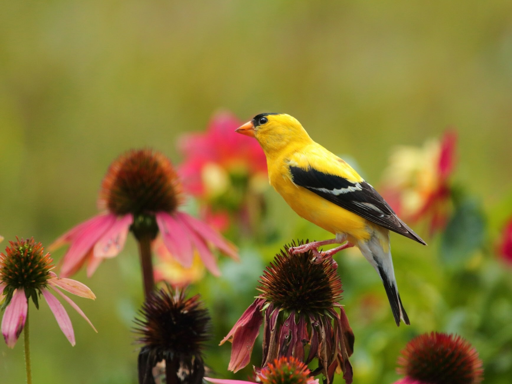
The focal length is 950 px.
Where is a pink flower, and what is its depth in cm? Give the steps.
Pixel: (141, 215)
Edge pixels: (50, 247), (227, 241)
Size in the image = √((227 - 50)² + (247 - 241)²) = 177 px
Actual size ≈ 8.9 cm
Distance = focal length × actual size / size in the image = 950 × 8.9 / 177 = 47.8 cm
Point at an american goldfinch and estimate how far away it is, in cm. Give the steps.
Pixel: (330, 197)
Edge pixels: (257, 115), (407, 324)
Size in the image = √((407 - 257)² + (324 - 115)²) = 257 px
Actual size ≈ 11.9 cm
Distance = focal length × actual size / size in the image = 950 × 11.9 / 257 = 44.0 cm
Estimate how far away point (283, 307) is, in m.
0.39
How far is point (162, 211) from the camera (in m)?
0.48
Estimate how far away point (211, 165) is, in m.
0.63
